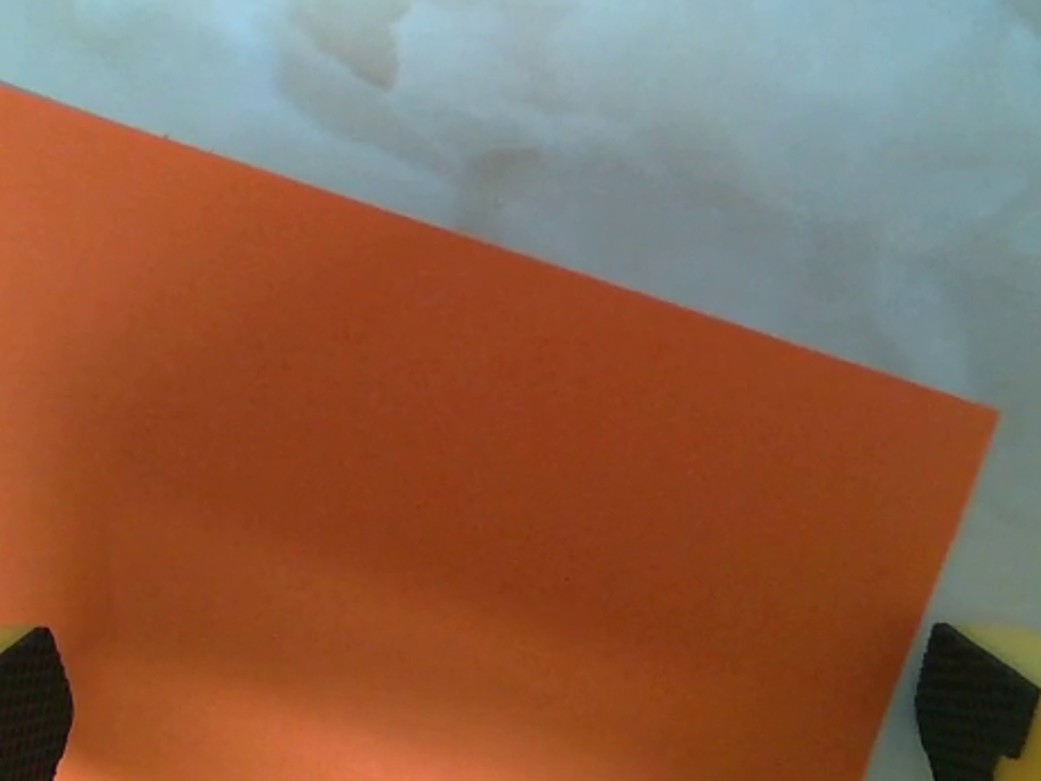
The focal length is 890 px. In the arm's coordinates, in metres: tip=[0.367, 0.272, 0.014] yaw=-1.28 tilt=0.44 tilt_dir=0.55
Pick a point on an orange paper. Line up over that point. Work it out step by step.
Orange paper: pixel (430, 545)
Spot straight below the gripper: (498, 655)
Gap right in the image ≈ -0.007 m
Gap up in the image ≈ 0.012 m
Image right, in the arm's axes = (cos(yaw), sin(yaw)) = (cos(-1.28), sin(-1.28)) = (0.287, -0.958)
Image up, in the arm's axes = (-sin(yaw), cos(yaw)) = (0.958, 0.287)
Move = gap right × image right + gap up × image up = -0.007 × (0.287, -0.958) + 0.012 × (0.958, 0.287) = (0.009, 0.010) m
New position = tip + move = (0.367, 0.272) + (0.009, 0.010) = (0.376, 0.282) m
Length of the move = √(0.009² + 0.010²) = 0.013 m
Lined up to begin with (within 0.02 m)? 0.013 < 0.02, so yes
